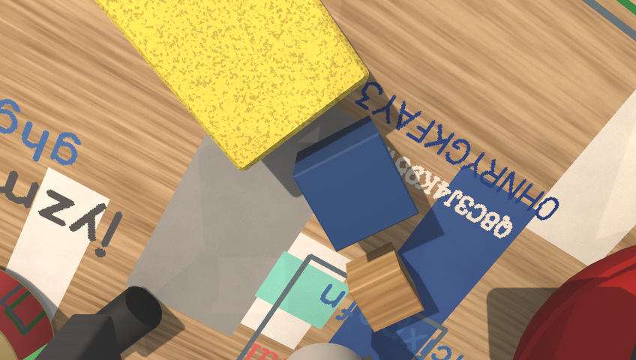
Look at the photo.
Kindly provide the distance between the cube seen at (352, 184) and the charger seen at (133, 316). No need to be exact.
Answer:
13 centimeters
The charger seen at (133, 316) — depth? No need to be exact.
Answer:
20 centimeters
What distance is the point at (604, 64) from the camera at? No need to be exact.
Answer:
18 centimeters
